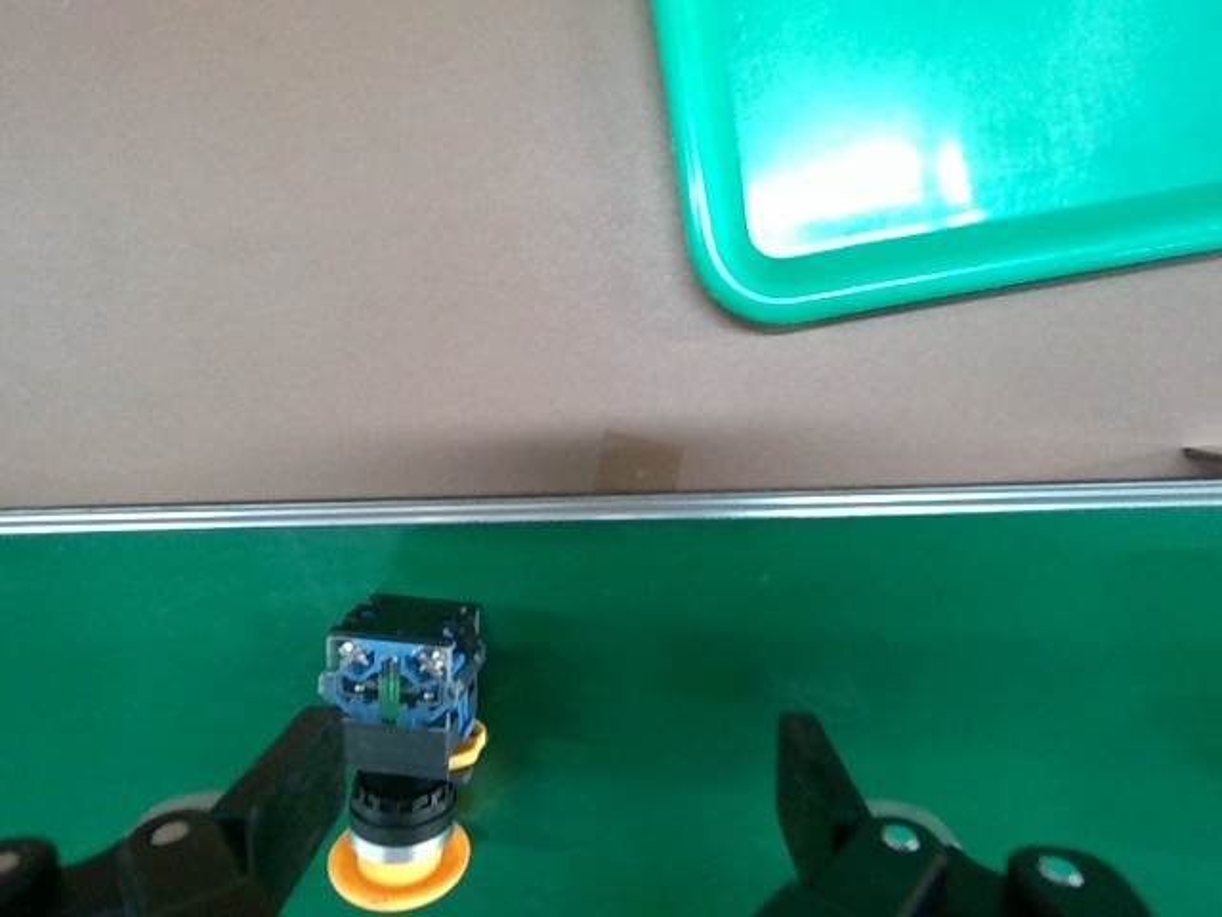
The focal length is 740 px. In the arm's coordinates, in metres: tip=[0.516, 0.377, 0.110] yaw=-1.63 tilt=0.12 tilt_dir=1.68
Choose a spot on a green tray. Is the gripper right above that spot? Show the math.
Green tray: at (884, 153)
Going straight down, the gripper lands at: (595, 649)
Error right in the picture ≈ 0.090 m
Error up in the picture ≈ 0.149 m
Picture right, in the arm's axes = (cos(yaw), sin(yaw)) = (cos(-1.63), sin(-1.63)) = (-0.059, -0.998)
Picture up, in the arm's axes = (-sin(yaw), cos(yaw)) = (0.998, -0.059)
Move = error right × picture right + error up × picture up = 0.090 × (-0.059, -0.998) + 0.149 × (0.998, -0.059) = (0.143, -0.099) m
New position = tip + move = (0.516, 0.377) + (0.143, -0.099) = (0.659, 0.278) m
Length of the move = √(0.143² + (-0.099)²) = 0.174 m
Lined up (within 0.02 m)? 0.174 ≥ 0.02, so no
